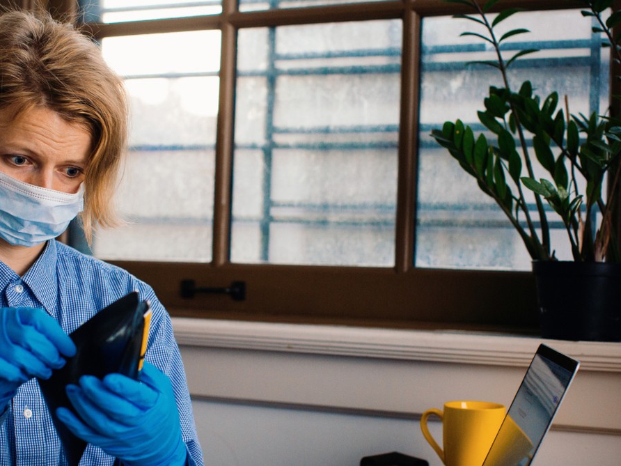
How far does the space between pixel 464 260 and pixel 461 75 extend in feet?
1.30

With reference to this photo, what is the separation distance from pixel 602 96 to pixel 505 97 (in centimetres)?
34

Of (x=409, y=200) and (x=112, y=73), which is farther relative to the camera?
(x=409, y=200)

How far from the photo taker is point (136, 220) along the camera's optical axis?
1.76 meters

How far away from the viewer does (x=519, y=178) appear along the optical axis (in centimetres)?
131

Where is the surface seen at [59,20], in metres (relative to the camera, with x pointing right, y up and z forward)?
(-0.62, 0.52, 1.73)

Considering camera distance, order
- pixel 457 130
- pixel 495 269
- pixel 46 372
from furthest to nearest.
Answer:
pixel 495 269 > pixel 457 130 > pixel 46 372

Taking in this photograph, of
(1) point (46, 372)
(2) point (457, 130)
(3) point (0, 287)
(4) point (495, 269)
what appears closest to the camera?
(1) point (46, 372)

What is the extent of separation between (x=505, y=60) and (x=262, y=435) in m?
0.92

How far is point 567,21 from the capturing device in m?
1.52

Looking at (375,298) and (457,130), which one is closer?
(457,130)

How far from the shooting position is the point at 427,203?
5.14ft

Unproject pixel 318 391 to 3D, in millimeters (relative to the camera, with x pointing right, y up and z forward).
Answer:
(15, -308, 1396)

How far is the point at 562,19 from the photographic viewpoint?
5.01 ft

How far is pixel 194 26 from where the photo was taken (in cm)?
170

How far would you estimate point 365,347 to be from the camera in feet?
4.42

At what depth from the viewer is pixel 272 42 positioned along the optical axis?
5.53ft

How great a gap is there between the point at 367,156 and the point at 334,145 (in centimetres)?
8

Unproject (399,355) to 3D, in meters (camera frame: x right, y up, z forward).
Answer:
(0.16, -0.22, 1.33)

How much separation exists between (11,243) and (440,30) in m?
1.02

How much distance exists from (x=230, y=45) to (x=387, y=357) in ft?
2.68

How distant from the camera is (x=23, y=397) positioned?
946mm

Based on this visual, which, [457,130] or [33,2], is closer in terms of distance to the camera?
[457,130]
